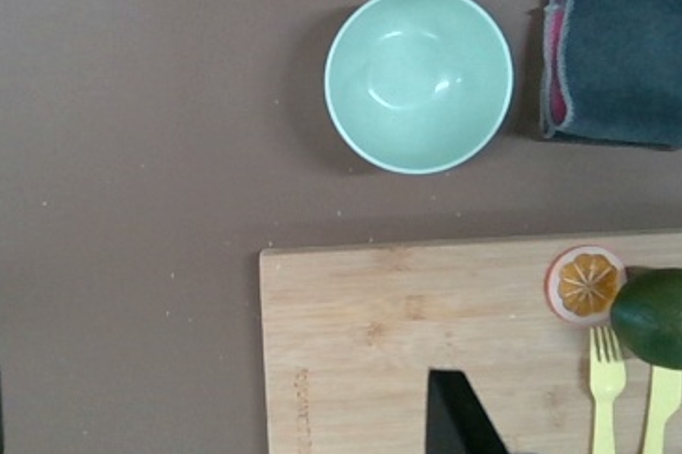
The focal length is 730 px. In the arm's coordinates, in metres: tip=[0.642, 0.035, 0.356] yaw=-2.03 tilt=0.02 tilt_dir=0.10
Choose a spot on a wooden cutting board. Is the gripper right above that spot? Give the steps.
Wooden cutting board: at (357, 316)
Going straight down, the gripper lands at: (253, 156)
Gap right in the picture ≈ 0.073 m
Gap up in the picture ≈ -0.117 m
Picture right, in the arm's axes = (cos(yaw), sin(yaw)) = (cos(-2.03), sin(-2.03)) = (-0.443, -0.896)
Picture up, in the arm's axes = (-sin(yaw), cos(yaw)) = (0.896, -0.443)
Move = gap right * picture right + gap up * picture up = 0.073 * (-0.443, -0.896) + (-0.117) * (0.896, -0.443) = (-0.137, -0.014) m
Target = tip + move = (0.642, 0.035) + (-0.137, -0.014) = (0.505, 0.021) m
Length of the move = sqrt((-0.137)^2 + (-0.014)^2) = 0.138 m
Lined up (within 0.02 m)? 0.138 >= 0.02, so no
